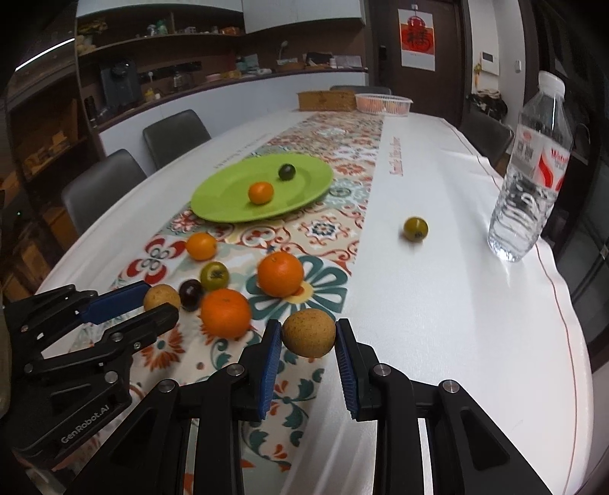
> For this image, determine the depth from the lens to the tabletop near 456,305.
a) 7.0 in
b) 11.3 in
a)
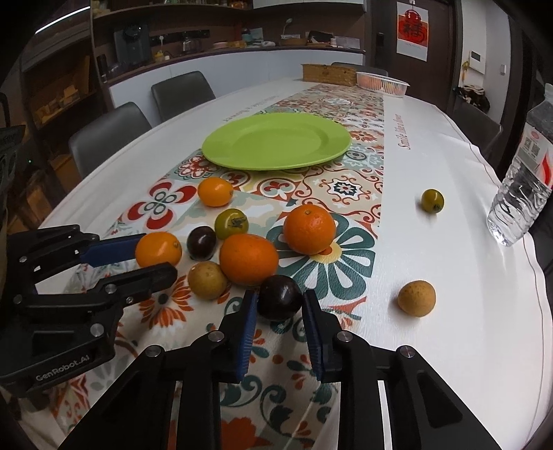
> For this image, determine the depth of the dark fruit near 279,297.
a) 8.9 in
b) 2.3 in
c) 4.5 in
c)
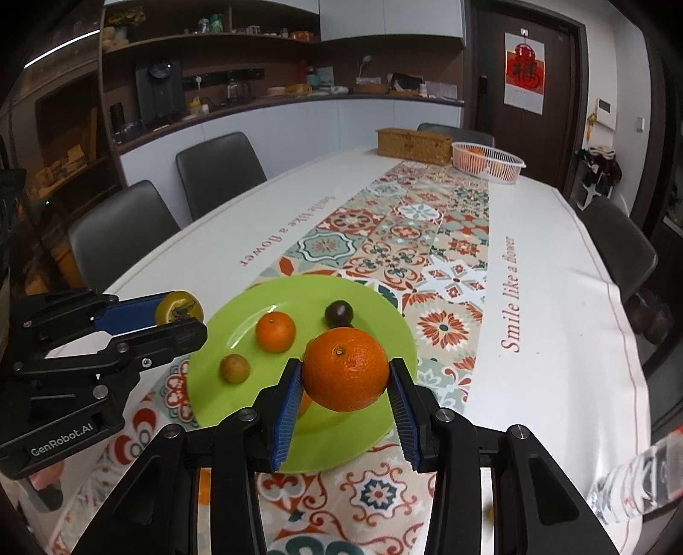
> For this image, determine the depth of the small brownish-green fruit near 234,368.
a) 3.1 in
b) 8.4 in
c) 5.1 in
b)
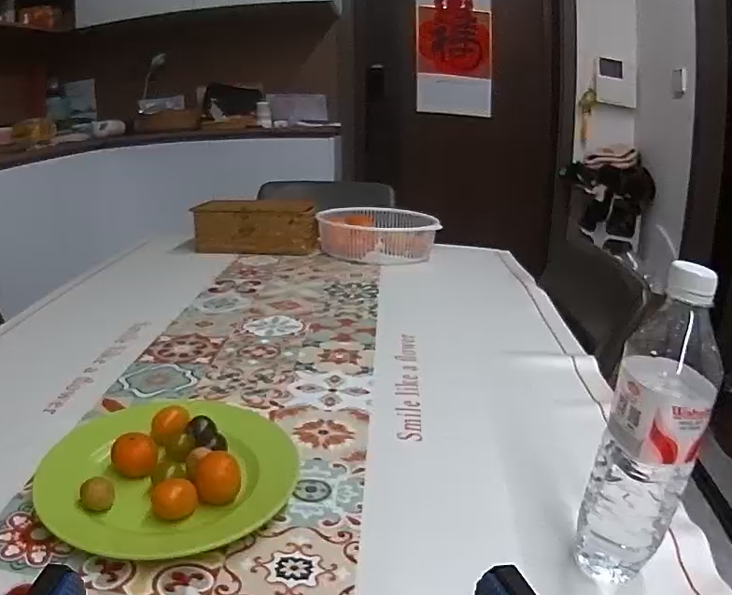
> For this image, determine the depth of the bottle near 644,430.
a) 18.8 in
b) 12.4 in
b)
